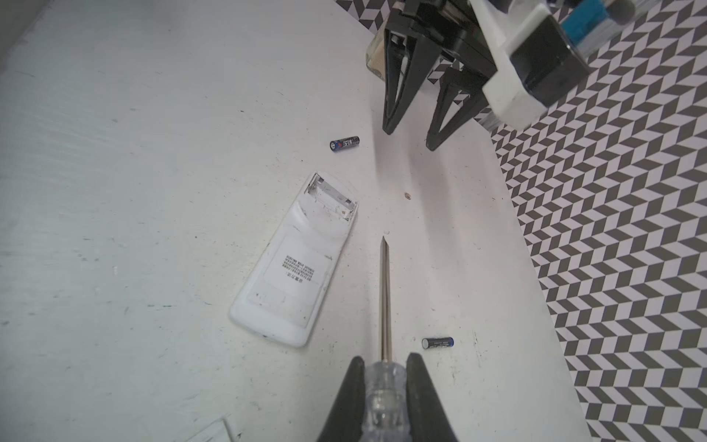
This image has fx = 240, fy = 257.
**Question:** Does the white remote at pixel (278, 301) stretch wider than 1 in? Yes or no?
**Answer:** Yes

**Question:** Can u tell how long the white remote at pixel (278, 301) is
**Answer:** 16 cm

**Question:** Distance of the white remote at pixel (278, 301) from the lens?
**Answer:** 18 cm

